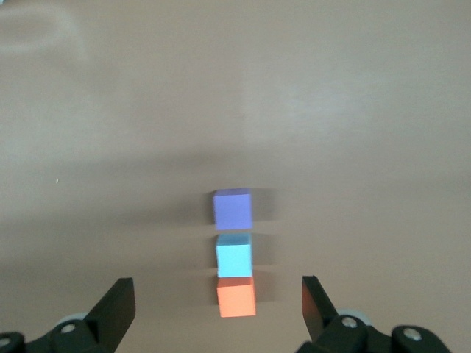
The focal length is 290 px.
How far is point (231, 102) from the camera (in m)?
0.50
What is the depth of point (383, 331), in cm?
56.2
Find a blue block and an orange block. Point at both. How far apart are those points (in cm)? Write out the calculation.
Blue block: at (234, 245), depth ≈ 49.1 cm
Orange block: at (236, 290), depth ≈ 50.5 cm
Difference across the image ≈ 8.4 cm
Depth difference = 50.5 − 49.1 = 1.4 cm
Distance = √(difference across the image² + depth difference²) = √(8.4² + 1.4²) = 8.5 cm
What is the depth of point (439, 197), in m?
0.51
